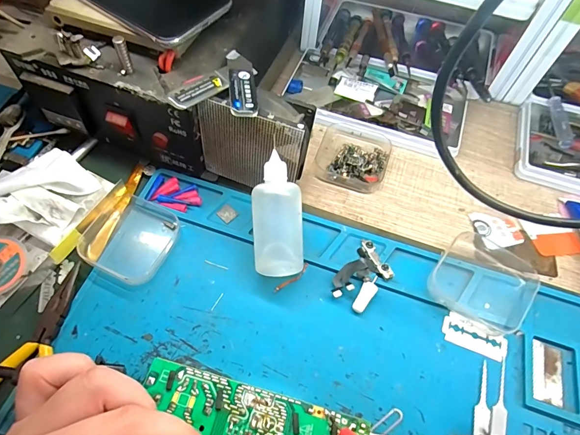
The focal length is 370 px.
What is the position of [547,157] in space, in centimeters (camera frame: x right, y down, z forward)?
(23.3, -5.4, 35.4)

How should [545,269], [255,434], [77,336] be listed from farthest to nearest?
1. [545,269]
2. [77,336]
3. [255,434]

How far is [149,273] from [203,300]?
4.6 centimetres

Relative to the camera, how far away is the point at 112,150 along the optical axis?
1.119ft

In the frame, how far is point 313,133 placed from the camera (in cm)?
36.6

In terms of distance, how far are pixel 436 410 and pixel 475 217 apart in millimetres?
161

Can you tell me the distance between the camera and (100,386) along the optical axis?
162 mm

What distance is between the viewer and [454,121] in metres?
0.377

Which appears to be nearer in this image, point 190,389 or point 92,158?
point 190,389

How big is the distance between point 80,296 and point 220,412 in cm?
13.5

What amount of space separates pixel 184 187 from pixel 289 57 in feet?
0.674

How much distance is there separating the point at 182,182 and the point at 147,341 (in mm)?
133

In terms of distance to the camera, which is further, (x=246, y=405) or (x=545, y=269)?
(x=545, y=269)

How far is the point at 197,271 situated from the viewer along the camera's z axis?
276mm

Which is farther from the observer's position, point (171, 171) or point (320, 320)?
point (171, 171)

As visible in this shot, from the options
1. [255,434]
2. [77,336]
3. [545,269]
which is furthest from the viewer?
[545,269]

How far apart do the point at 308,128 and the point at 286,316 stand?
5.42 inches

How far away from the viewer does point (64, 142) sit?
0.326 m

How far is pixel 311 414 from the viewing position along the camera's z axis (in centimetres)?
21.4

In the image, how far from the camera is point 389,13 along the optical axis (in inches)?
17.60

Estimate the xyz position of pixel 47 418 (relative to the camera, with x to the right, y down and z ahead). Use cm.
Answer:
(-10.6, 8.8, 15.4)

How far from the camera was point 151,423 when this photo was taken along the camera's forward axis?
160mm

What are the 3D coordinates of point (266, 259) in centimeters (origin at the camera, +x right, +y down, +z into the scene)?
(-1.8, 3.0, 26.5)
